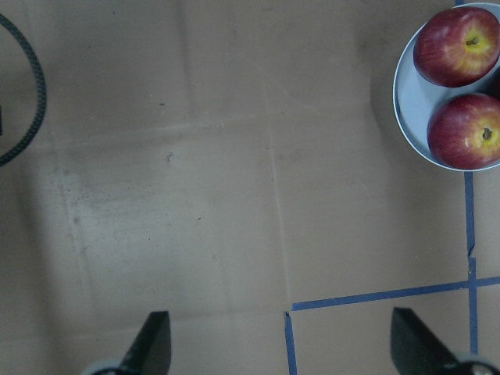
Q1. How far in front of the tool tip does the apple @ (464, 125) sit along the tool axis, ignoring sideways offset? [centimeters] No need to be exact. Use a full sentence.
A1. To be level with the apple @ (464, 125), the gripper must still advance 21 cm.

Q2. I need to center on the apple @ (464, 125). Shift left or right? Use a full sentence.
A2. Horizontally, the apple @ (464, 125) is offset from the gripper to the right.

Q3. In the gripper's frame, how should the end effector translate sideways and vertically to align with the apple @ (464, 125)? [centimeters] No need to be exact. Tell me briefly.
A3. Go 20 cm to the right and 10 cm up.

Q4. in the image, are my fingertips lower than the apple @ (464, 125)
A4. Yes.

